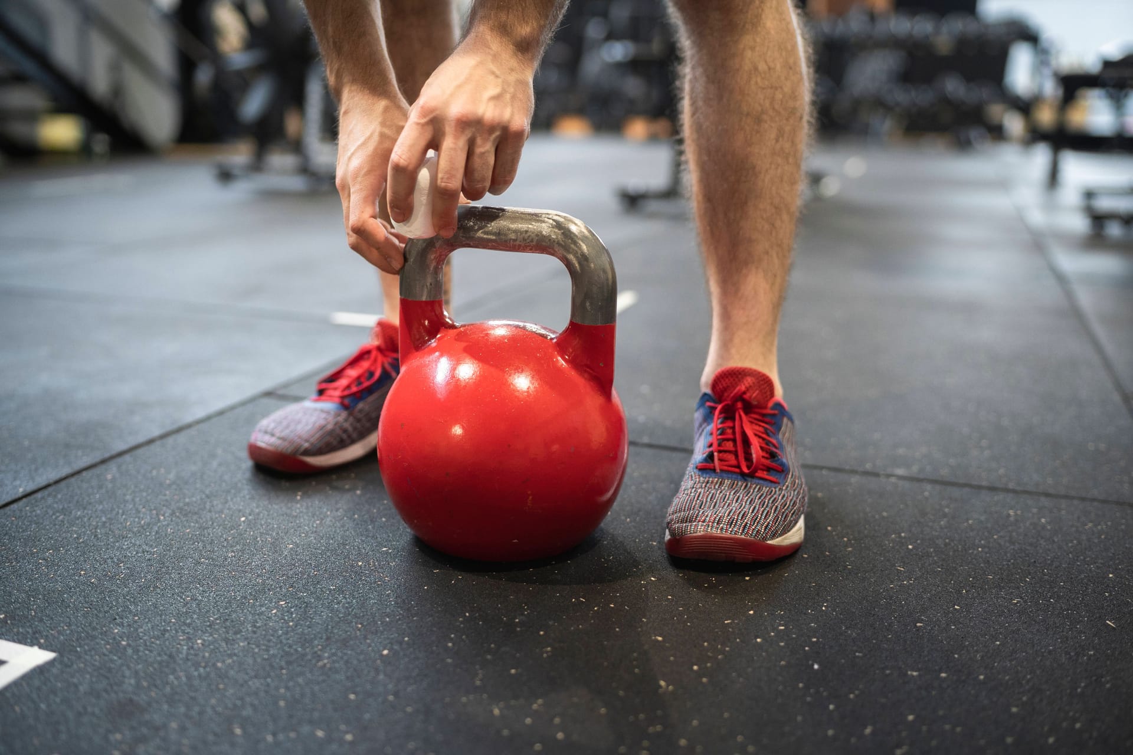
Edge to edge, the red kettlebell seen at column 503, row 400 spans 18.5cm.
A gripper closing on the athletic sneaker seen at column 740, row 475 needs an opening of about 10.8cm.
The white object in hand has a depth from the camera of 93.8cm.
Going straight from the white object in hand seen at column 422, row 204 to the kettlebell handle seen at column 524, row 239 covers 8.8cm.
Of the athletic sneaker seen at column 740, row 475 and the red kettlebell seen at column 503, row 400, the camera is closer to the red kettlebell.
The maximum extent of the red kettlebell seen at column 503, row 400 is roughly 28.0cm.
